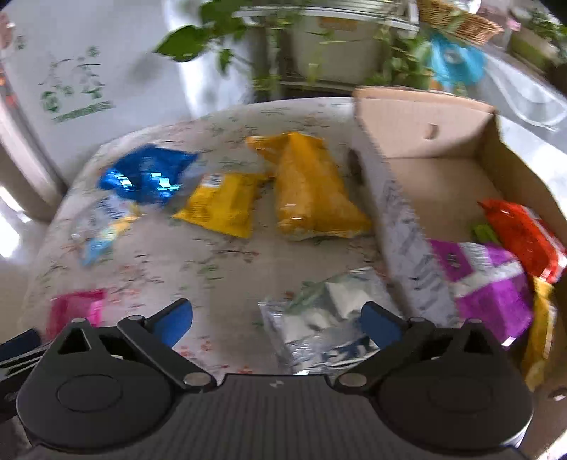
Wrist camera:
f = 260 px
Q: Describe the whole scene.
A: Several shiny packets in blue, yellow, orange, pink and silver are scattered on a pale floral tablecloth. On the right, an open cardboard box holds more packets, including red and purple ones. Leafy plants and a wicker basket are visible behind the table, and a black gripper is in the foreground.
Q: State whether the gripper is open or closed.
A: It is open.
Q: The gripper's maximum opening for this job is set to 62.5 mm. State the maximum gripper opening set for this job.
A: The maximum gripper opening is set to 62.5 mm.
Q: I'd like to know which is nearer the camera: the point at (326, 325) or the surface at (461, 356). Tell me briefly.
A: It looks like the surface at (461, 356) is nearer.
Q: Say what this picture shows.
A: A black gripper with blue pads reaches over a table with a floral cloth, where colourful snack packets lie beside an open cardboard box.
